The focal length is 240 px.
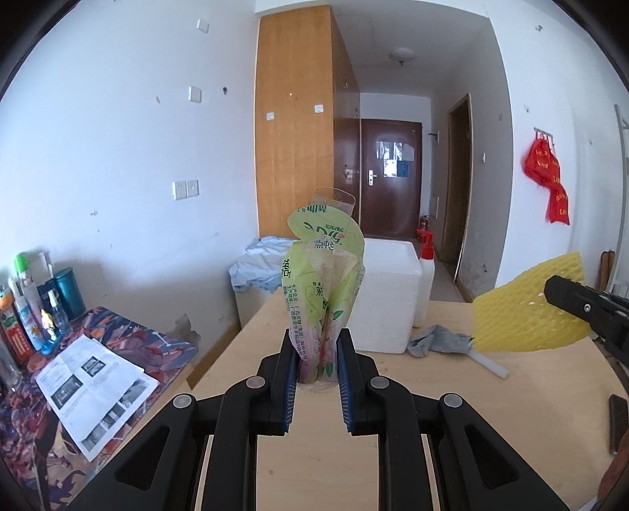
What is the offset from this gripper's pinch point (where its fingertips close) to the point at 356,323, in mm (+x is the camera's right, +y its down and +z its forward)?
(68, 49, 264)

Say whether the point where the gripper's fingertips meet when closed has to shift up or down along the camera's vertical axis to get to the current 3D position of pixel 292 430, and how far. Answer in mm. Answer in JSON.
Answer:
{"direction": "down", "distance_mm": 170}

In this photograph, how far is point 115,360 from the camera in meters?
0.338

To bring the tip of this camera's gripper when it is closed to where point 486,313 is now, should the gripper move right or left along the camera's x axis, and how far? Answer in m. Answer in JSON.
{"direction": "right", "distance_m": 0.143}

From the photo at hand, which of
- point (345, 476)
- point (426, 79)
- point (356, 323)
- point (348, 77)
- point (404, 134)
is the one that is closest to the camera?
point (345, 476)

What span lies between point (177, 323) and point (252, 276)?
0.520 m

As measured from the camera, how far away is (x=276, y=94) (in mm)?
1374

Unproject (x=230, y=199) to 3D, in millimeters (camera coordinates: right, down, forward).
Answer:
(-532, -465, 1407)

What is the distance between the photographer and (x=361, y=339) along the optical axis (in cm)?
40.5

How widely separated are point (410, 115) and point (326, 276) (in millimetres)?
4254

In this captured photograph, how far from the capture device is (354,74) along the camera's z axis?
2348mm

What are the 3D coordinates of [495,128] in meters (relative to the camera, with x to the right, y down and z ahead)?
(1.371, -1.109, 1.208)

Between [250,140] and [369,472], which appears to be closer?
[369,472]

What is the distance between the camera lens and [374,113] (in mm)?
3262

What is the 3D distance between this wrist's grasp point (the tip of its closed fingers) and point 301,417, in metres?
0.226

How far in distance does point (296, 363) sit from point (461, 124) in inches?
127.09

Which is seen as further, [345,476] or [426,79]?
[426,79]

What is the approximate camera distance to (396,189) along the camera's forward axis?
12.019 feet

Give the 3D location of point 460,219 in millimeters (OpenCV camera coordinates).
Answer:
(1811, -672, 2575)

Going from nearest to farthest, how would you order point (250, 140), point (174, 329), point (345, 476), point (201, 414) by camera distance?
point (201, 414) → point (345, 476) → point (174, 329) → point (250, 140)

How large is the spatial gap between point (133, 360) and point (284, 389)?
0.460m

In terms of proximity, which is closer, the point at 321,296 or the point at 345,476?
the point at 321,296

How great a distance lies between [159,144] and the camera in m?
0.778

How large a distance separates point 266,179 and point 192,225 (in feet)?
2.471

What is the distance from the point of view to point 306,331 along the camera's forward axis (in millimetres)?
100

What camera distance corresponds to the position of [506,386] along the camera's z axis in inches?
11.16

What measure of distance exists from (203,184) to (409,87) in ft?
11.303
